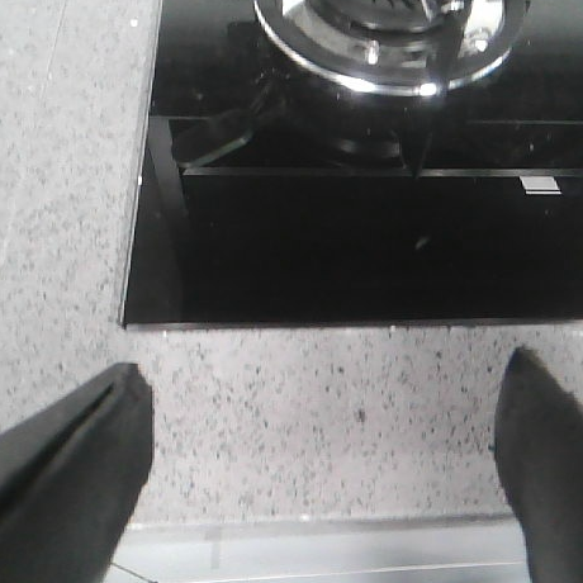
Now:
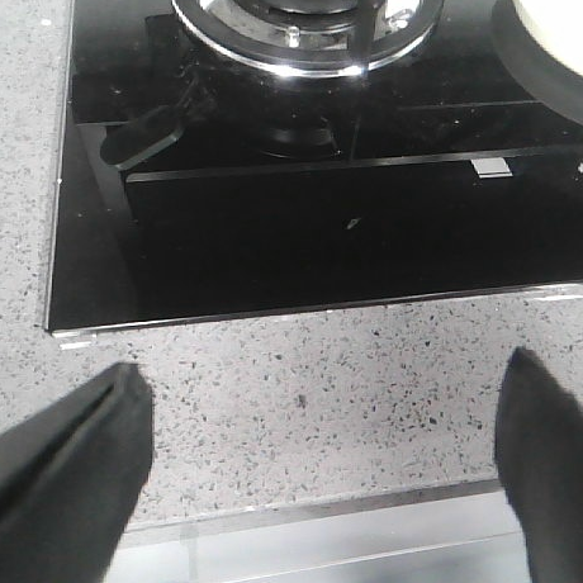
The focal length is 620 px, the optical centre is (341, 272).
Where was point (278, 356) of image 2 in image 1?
[340, 369]
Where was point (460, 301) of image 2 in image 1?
[525, 328]
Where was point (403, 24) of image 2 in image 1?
[483, 46]
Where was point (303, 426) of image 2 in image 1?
[361, 441]
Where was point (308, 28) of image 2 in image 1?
[388, 44]
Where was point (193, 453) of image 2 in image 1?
[253, 457]
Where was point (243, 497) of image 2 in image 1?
[300, 506]
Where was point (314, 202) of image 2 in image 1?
[384, 217]
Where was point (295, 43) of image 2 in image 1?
[374, 58]
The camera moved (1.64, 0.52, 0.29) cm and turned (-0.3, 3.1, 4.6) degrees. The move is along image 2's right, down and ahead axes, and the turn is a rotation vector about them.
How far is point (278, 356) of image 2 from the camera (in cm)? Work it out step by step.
Match in image 1: (340, 369)
Lens distortion: small
Corrected for the turn = (340, 369) rotated by (0.3, -3.1, -4.6) degrees = (314, 367)
Disparity in x = 314 - 278 = 36 px
Pixels from centre = 314 - 341 = -27 px
Depth = (focal length × move right - pixels from centre × move ahead) / disparity = (620 × 1.64 - (-27) × 0.29) / 36 = (1016.8 - (-7.83)) / 36 = 1024.63 / 36 = 28.5 cm
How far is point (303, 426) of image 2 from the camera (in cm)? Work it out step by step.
Match in image 1: (361, 441)
Lens distortion: small
Corrected for the turn = (361, 441) rotated by (0.3, -3.1, -4.6) degrees = (341, 437)
Disparity in x = 341 - 303 = 38 px
Pixels from centre = 341 - 341 = 0 px
Depth = (focal length × move right - pixels from centre × move ahead) / disparity = (620 × 1.64 - 0 × 0.29) / 38 = (1016.8 - 0) / 38 = 1016.8 / 38 = 26.8 cm
